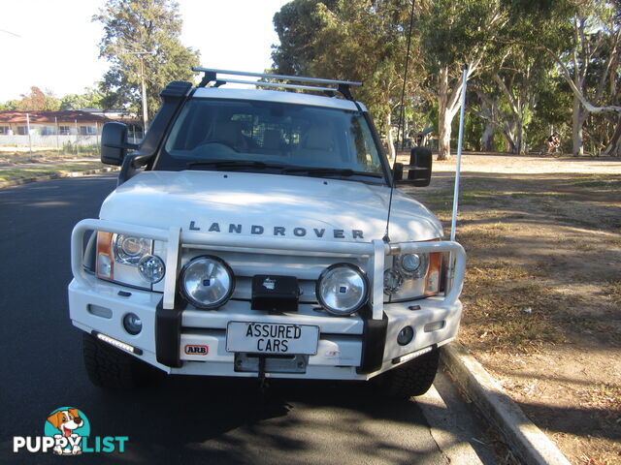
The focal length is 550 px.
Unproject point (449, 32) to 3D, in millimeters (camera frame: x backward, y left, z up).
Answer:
(-17656, -4444, 6395)

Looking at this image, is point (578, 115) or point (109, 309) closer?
point (109, 309)

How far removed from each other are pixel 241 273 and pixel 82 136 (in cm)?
5913

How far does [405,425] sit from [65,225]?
8.02 meters

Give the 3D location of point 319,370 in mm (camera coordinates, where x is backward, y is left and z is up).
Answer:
(-2873, -48, -718)

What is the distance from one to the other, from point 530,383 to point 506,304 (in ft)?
5.22

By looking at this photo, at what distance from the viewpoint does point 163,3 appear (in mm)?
58188

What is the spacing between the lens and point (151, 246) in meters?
2.93

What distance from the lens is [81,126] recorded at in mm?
64125

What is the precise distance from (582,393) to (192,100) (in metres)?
3.55

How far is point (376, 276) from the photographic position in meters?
2.78

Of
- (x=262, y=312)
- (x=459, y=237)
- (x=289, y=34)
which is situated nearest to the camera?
(x=262, y=312)

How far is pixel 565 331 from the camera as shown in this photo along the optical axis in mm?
4594

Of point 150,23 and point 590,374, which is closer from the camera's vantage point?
point 590,374

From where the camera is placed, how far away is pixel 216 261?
2.74 meters

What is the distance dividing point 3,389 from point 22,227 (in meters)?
6.56

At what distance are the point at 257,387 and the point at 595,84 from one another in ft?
140

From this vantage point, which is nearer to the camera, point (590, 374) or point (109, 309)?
point (109, 309)

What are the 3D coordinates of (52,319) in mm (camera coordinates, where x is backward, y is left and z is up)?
(-4844, 2256, -760)

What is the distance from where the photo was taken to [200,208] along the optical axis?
2979mm

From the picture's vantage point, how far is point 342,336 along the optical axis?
2805mm

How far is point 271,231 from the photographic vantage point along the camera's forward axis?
9.39ft

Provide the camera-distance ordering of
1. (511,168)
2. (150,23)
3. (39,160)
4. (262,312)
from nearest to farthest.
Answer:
(262,312), (511,168), (39,160), (150,23)
